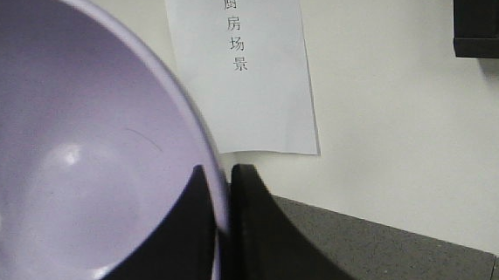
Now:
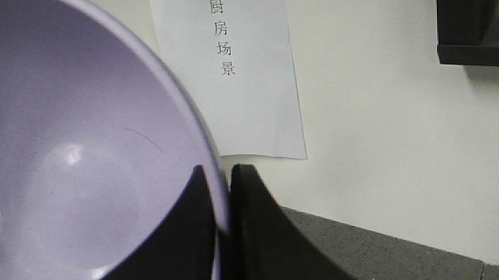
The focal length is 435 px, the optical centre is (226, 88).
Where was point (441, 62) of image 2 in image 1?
[457, 55]
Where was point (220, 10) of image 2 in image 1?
[234, 6]
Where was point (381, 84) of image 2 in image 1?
[394, 78]
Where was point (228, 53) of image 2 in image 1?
[241, 48]
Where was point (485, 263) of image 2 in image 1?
[496, 256]
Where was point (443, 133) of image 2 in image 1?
[456, 127]
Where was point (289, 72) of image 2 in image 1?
[302, 67]
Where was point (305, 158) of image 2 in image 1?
[317, 154]
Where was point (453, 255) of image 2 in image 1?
[465, 248]
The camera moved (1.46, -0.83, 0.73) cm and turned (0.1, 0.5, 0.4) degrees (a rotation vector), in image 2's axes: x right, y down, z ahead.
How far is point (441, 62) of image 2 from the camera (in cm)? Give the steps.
Same point in image 1: (457, 55)
Lens distortion: small
Without the rotation = (457, 55) rotated by (-0.1, -0.5, -0.4) degrees = (452, 54)
Shift in x = 452 - 441 = 11 px
Pixels from centre = 452 - 226 = 226 px
Depth = (focal length · move right - pixels from centre · move ahead) / shift = (435 · 1.46 - 226 · 0.73) / 11 = (635.1 - 164.98) / 11 = 470.12 / 11 = 42.7 cm
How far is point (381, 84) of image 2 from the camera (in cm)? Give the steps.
Same point in image 1: (394, 78)
Lens distortion: small
Without the rotation = (394, 78) rotated by (-0.1, -0.5, -0.4) degrees = (390, 78)
Shift in x = 390 - 381 = 9 px, too small to triangulate
Depth ≈ 56.2 cm
